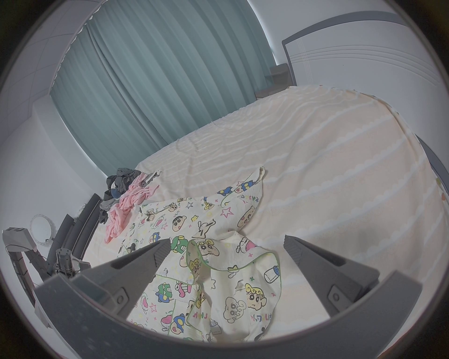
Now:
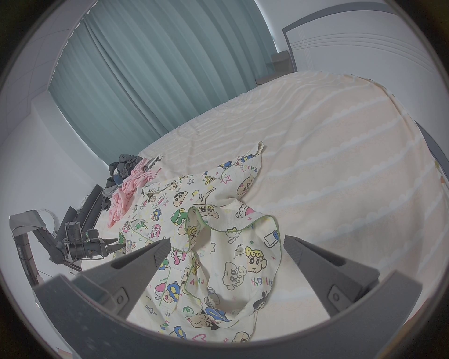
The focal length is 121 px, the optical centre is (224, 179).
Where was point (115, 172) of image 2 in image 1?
[112, 186]
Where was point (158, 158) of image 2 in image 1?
[156, 174]
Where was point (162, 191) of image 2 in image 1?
[161, 212]
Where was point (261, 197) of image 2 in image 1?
[262, 230]
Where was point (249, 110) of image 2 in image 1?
[249, 127]
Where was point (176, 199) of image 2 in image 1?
[175, 223]
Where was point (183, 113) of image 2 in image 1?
[183, 126]
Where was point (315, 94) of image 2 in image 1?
[318, 114]
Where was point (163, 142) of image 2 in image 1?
[161, 156]
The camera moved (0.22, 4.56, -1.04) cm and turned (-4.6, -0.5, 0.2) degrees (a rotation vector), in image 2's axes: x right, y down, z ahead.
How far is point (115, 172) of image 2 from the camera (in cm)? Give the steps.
Match in image 1: (112, 186)
Lens distortion: too large to triangulate
Estimated depth: about 65.1 cm
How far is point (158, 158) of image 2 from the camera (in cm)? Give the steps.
Match in image 1: (156, 174)
Lens distortion: too large to triangulate
Estimated depth: about 71.8 cm
